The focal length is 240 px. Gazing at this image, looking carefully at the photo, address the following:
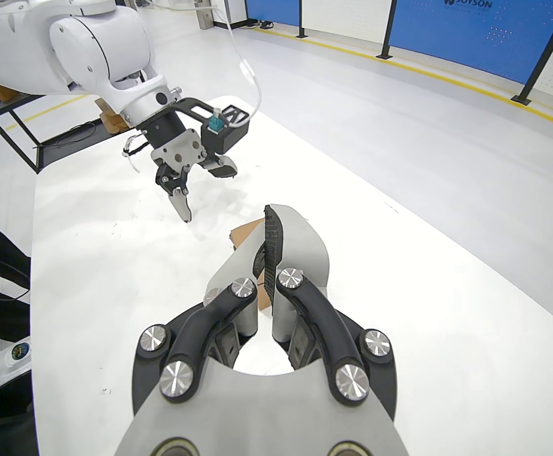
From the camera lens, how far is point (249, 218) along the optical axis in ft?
1.364

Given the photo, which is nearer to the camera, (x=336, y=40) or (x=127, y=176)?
(x=127, y=176)

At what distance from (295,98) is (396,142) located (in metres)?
1.077

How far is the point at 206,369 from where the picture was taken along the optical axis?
0.205 ft

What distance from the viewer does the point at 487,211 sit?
1242 millimetres

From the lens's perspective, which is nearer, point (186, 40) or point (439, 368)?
point (439, 368)

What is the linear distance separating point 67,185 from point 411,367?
0.735 metres

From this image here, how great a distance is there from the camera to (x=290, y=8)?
3.212 meters

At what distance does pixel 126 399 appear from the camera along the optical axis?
0.264m

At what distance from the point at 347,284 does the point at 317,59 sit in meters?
3.300

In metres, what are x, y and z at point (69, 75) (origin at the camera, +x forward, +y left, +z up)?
(0.262, 0.252, 0.184)

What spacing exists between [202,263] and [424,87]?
2749 mm

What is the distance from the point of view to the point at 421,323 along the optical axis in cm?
29.1

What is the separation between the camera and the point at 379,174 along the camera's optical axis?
148.6 centimetres

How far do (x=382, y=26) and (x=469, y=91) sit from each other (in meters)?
1.269

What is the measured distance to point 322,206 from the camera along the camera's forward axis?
419 mm

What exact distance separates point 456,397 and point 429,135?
6.343 feet

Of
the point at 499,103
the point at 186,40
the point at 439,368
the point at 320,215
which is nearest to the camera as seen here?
the point at 439,368

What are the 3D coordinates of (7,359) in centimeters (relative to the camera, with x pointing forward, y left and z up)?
(57.5, 72.8, -35.7)

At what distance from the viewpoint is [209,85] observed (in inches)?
96.63

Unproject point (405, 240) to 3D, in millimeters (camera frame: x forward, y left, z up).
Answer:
(364, -194, -22)

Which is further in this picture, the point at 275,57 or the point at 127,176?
the point at 275,57

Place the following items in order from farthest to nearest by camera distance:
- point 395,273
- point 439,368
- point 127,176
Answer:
point 127,176
point 395,273
point 439,368
